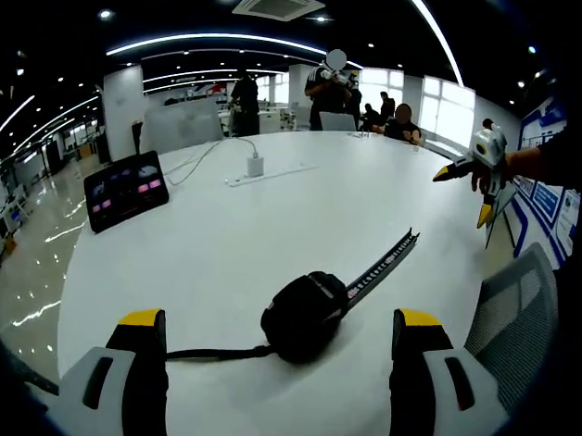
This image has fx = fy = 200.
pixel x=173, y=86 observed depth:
4325 millimeters.
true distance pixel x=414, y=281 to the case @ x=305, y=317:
226 millimeters.
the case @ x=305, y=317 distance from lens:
138 millimeters.
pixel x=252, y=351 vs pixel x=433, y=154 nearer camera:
Pixel x=252, y=351.
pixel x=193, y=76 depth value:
4412 millimeters.
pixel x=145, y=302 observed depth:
197 millimeters.
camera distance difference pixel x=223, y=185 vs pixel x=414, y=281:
238 millimeters.
